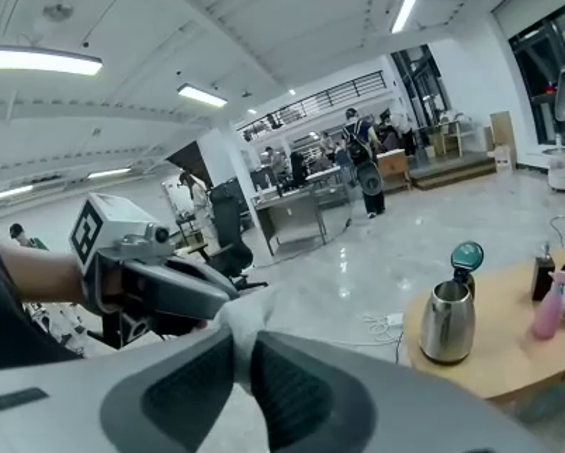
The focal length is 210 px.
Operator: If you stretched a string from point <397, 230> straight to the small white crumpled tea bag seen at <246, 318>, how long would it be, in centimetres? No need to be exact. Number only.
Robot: 277
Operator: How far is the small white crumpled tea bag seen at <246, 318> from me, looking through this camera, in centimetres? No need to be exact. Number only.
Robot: 11
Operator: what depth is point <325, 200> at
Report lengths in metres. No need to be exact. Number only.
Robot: 4.50
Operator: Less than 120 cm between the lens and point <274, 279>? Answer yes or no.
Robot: no
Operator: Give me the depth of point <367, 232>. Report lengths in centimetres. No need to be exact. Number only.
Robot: 272
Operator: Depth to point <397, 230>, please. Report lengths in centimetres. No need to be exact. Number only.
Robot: 249
